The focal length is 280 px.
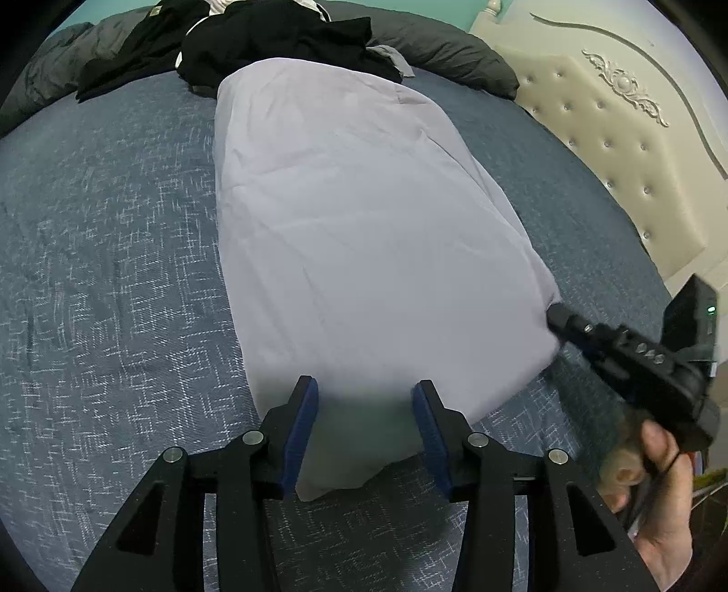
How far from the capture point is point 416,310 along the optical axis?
13.5 cm

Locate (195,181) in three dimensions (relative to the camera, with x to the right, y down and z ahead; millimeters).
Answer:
(-128, -96, 169)

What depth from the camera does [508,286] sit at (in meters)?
0.16

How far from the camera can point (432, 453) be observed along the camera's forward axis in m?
0.07

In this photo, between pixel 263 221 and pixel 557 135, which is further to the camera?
pixel 557 135

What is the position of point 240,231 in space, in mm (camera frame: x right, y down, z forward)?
(-61, -38, 128)

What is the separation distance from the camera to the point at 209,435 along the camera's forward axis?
0.10m

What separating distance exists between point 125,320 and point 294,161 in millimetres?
137

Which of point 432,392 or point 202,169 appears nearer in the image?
point 432,392

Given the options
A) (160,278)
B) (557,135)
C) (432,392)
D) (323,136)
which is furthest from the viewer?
(557,135)

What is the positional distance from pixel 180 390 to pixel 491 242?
203 millimetres

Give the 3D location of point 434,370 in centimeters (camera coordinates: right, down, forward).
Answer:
(3.5, 3.2, 12.7)

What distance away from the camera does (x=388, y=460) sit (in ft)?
0.37

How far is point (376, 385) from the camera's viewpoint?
0.12 meters

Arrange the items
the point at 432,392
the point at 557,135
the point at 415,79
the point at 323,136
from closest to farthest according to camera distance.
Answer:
1. the point at 432,392
2. the point at 323,136
3. the point at 415,79
4. the point at 557,135

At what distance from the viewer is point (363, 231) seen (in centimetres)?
14.4

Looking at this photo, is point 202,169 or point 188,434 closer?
point 188,434

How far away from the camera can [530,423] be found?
154 mm

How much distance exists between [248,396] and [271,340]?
3.0 cm

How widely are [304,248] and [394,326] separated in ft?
0.19

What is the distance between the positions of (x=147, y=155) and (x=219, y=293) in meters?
0.18

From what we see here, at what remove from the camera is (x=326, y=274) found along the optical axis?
13.0cm

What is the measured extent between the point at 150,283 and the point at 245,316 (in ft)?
0.23
